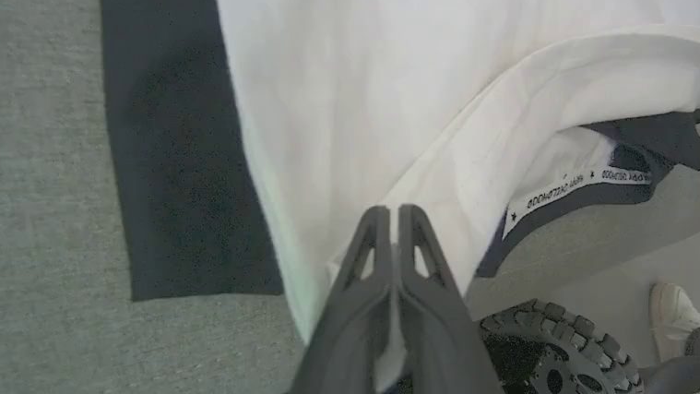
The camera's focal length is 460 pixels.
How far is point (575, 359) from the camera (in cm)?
50.7
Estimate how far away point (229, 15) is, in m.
0.125
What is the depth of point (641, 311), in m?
0.967
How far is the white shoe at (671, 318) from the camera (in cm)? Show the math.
True span: about 9.4 cm
Opposite edges: (651, 324), (697, 312)
Span in the image = sqrt((697 - 651)^2 + (324 - 312)^2) = 48 px
Distance = focal length * true span / span in the image = 460 * 9.4 / 48 = 90.1 cm
